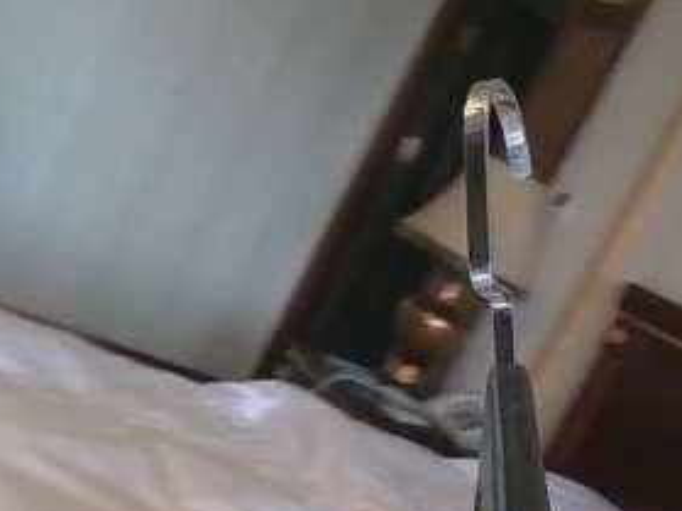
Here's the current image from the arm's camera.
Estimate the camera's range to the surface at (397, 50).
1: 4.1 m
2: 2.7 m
1
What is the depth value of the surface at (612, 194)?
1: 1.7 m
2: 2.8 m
2
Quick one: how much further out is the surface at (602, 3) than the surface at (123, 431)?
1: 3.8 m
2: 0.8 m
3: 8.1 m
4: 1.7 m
4
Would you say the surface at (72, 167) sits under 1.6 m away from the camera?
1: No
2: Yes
1
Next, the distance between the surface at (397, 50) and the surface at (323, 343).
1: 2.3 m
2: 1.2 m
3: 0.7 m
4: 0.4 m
2
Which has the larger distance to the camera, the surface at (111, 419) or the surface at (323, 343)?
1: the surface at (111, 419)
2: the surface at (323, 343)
2
